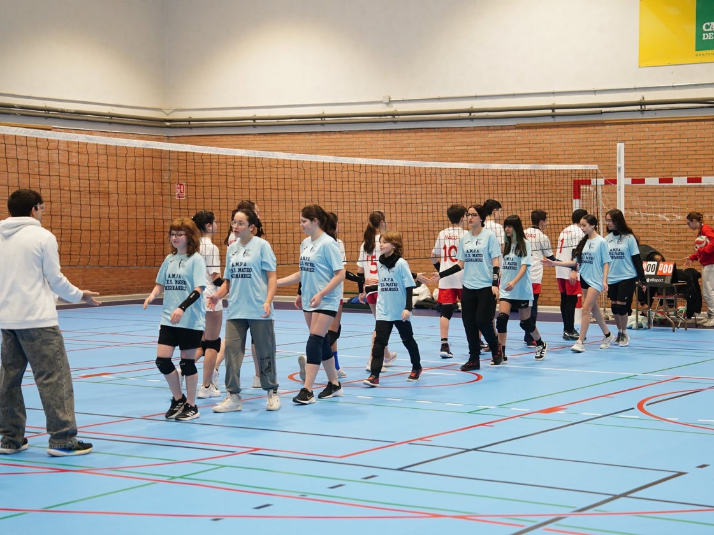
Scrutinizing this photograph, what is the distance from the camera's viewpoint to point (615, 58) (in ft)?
57.5

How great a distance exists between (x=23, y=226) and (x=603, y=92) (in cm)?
1379

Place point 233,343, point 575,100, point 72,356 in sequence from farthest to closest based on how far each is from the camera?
1. point 575,100
2. point 72,356
3. point 233,343

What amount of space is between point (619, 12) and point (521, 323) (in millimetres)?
8321

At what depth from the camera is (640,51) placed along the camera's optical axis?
17.3 meters

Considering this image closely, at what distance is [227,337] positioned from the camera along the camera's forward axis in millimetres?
8030

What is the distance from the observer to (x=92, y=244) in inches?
764

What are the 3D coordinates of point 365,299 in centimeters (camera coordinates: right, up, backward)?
(10, -38, -1054)

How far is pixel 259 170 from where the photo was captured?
2043 cm

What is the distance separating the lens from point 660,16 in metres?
17.1

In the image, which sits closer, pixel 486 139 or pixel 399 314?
pixel 399 314

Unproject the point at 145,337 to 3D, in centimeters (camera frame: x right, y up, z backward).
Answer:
(-345, -114, -1445)

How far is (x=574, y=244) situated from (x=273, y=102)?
1000cm

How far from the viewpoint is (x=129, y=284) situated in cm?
2196

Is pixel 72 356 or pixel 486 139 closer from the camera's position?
pixel 72 356

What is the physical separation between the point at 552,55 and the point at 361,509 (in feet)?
48.4

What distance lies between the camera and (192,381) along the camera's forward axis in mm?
7701

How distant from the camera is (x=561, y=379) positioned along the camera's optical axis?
9.93m

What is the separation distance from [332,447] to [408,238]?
1328 centimetres

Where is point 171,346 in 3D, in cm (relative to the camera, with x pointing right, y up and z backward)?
(-158, -67, -753)

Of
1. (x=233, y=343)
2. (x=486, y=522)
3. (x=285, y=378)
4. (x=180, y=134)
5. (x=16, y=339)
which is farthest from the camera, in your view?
(x=180, y=134)

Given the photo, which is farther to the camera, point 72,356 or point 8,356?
point 72,356

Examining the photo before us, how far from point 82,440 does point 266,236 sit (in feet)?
44.8
